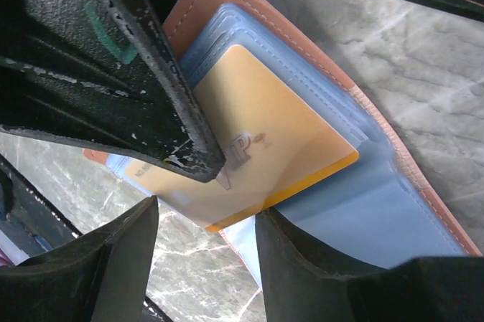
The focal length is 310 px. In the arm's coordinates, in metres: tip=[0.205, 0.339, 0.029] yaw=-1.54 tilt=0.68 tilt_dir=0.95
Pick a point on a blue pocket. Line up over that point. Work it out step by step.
Blue pocket: pixel (365, 211)
Spot straight below the gripper: (204, 204)
Gap right in the image ≈ 0.068 m
Gap up in the image ≈ 0.020 m (measured parallel to the ground, though from here the point appears below the landing spot)
Image right, in the arm's axes = (cos(yaw), sin(yaw)) = (cos(-1.54), sin(-1.54)) = (0.031, -1.000)
Image up, in the arm's axes = (-sin(yaw), cos(yaw)) = (1.000, 0.031)
Move = gap right × image right + gap up × image up = 0.068 × (0.031, -1.000) + 0.020 × (1.000, 0.031) = (0.022, -0.067) m
New position = tip + move = (0.205, 0.339) + (0.022, -0.067) = (0.227, 0.272) m
Distance to move = √(0.022² + (-0.067)²) = 0.071 m
Lined up to begin with (within 0.02 m)? 0.071 ≥ 0.02, so no
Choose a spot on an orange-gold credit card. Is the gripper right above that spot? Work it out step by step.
Orange-gold credit card: pixel (265, 139)
Spot straight below the gripper: (204, 204)
Gap right in the image ≈ 0.032 m
Gap up in the image ≈ 0.043 m
Image right, in the arm's axes = (cos(yaw), sin(yaw)) = (cos(-1.54), sin(-1.54)) = (0.031, -1.000)
Image up, in the arm's axes = (-sin(yaw), cos(yaw)) = (1.000, 0.031)
Move = gap right × image right + gap up × image up = 0.032 × (0.031, -1.000) + 0.043 × (1.000, 0.031) = (0.044, -0.031) m
New position = tip + move = (0.205, 0.339) + (0.044, -0.031) = (0.249, 0.308) m
Distance to move = √(0.044² + (-0.031)²) = 0.054 m
Lined up (within 0.02 m)? 0.054 ≥ 0.02, so no
